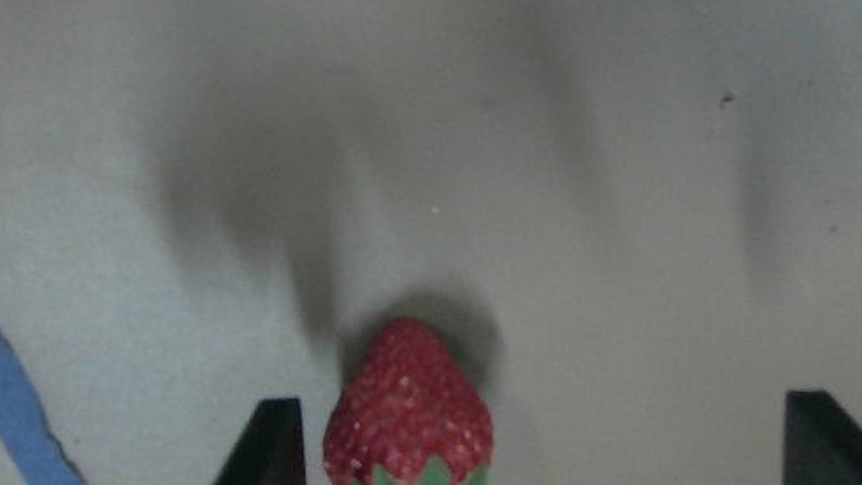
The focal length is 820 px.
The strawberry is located 3 cm from the end effector's fingertips.
